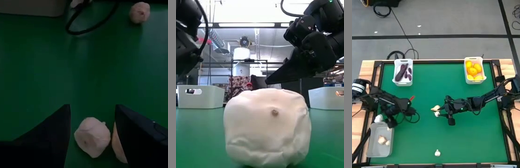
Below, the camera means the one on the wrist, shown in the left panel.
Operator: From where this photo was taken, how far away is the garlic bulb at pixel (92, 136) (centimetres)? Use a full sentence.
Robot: The distance from the camera to the garlic bulb at pixel (92, 136) is 13.9 cm.
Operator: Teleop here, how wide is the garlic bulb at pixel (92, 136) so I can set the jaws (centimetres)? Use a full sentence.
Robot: A grasp on the garlic bulb at pixel (92, 136) requires a jaw opening of about 3.2 cm.
